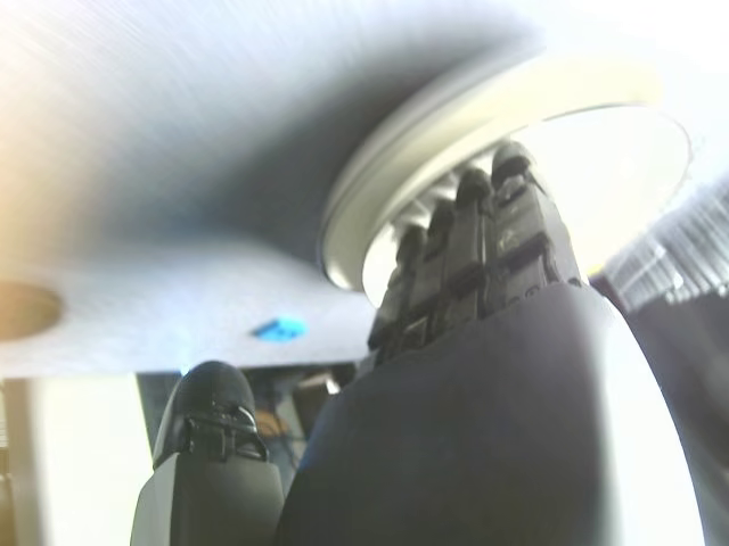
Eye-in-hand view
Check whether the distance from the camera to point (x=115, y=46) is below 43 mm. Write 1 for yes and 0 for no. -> 0
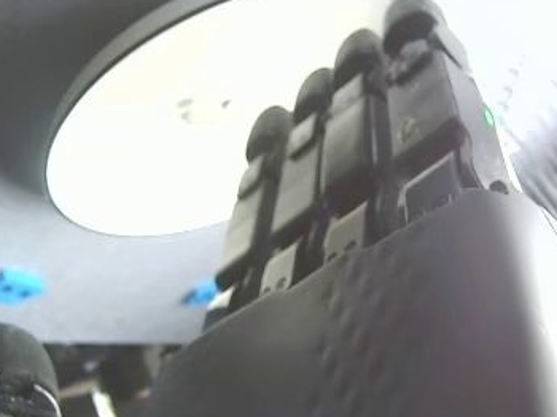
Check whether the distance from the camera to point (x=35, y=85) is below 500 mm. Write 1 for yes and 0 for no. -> 1
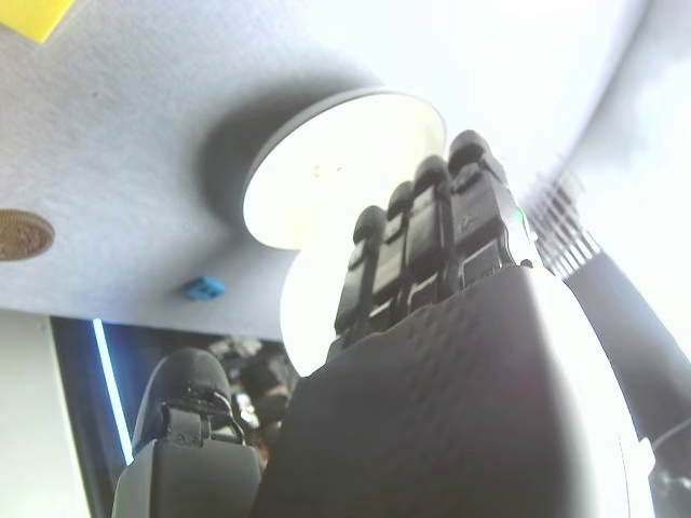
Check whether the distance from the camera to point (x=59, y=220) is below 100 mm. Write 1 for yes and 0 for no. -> 0
